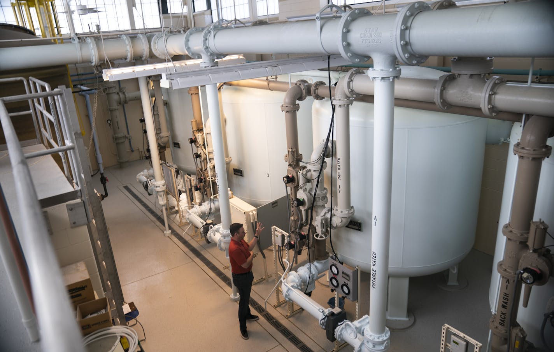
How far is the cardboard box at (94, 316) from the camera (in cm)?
344.3
